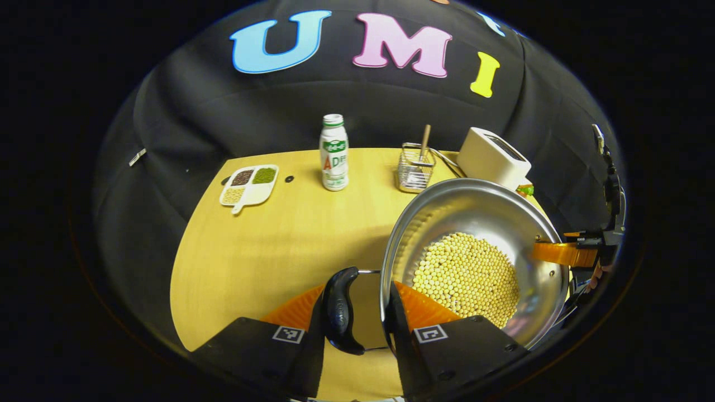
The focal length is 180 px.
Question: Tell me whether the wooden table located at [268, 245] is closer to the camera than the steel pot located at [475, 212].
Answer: No

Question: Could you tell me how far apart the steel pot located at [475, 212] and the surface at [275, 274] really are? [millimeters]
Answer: It comes to 349 millimeters.

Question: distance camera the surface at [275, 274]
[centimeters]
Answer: Maybe 27.9 centimeters.

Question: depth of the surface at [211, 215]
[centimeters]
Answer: Somewhere near 36.2 centimeters.

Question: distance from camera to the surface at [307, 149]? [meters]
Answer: The camera is 0.629 meters from the surface at [307, 149].

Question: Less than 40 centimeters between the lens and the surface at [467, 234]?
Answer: Yes

